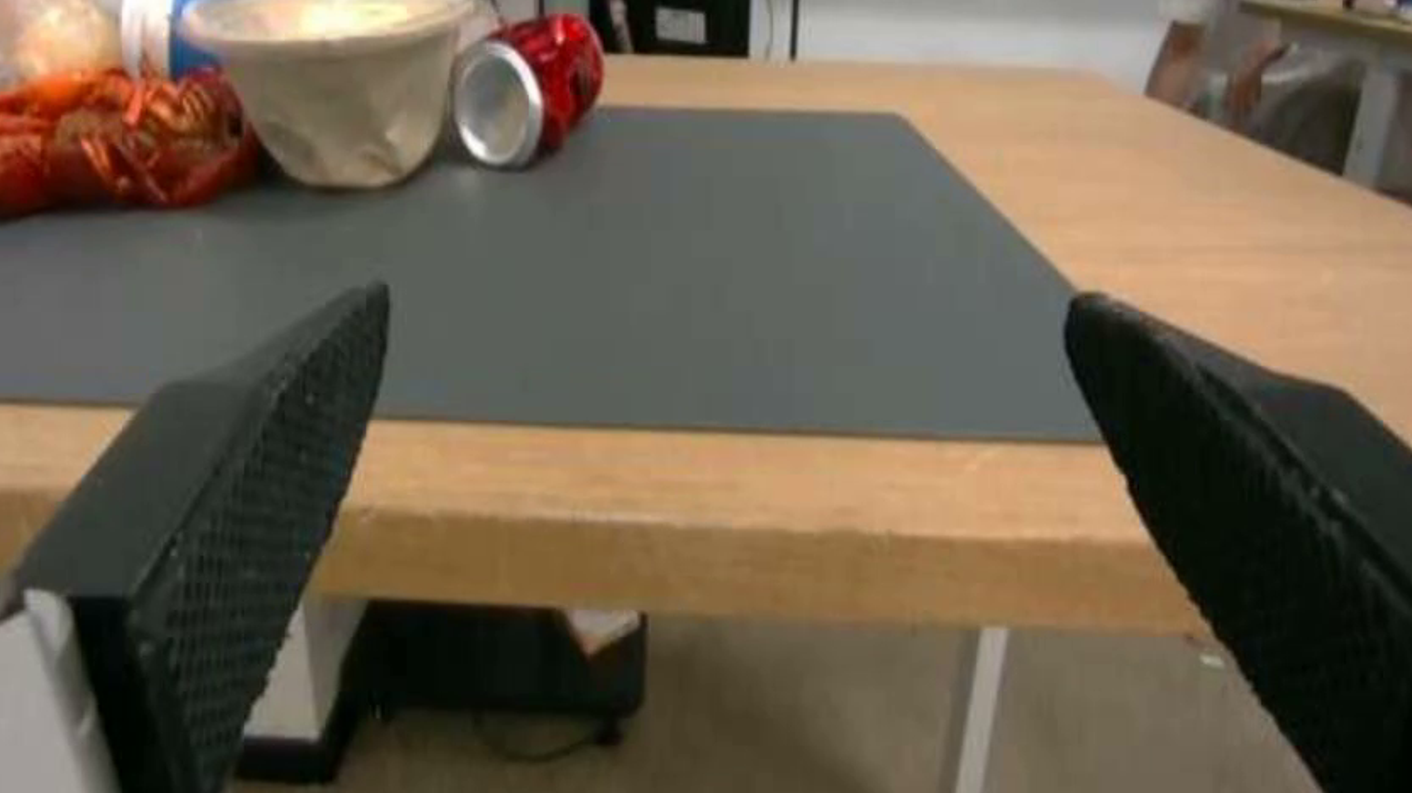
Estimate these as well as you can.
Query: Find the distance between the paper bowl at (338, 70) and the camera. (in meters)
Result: ~0.371 meters.
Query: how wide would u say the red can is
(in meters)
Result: ~0.077 meters.
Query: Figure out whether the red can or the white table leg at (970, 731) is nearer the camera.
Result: The red can.
